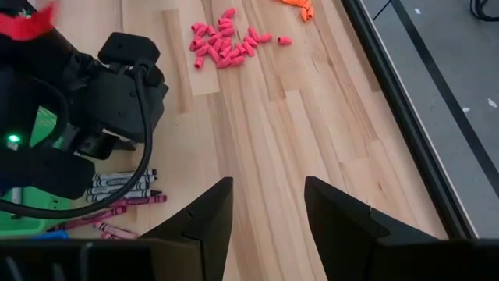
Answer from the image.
the maroon crayon near <160, 198> fingertip range:
246 mm
